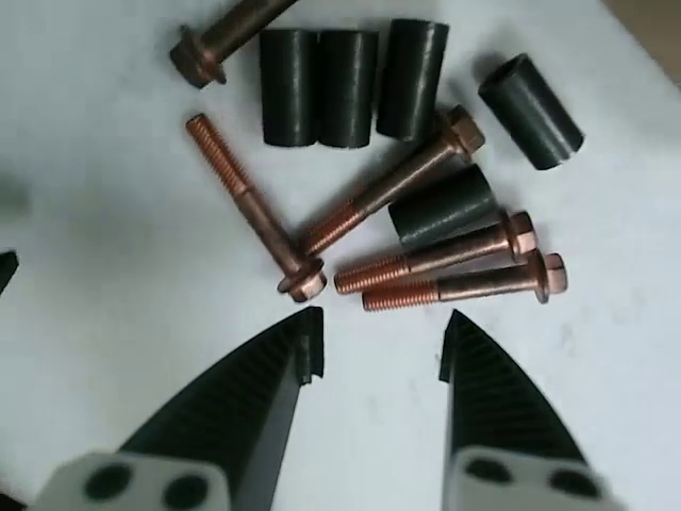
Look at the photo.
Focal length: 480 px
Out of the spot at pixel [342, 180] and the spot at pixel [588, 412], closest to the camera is the spot at pixel [342, 180].
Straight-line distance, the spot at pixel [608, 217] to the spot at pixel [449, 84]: 7.6cm.
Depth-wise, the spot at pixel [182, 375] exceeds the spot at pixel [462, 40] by 6.4cm.
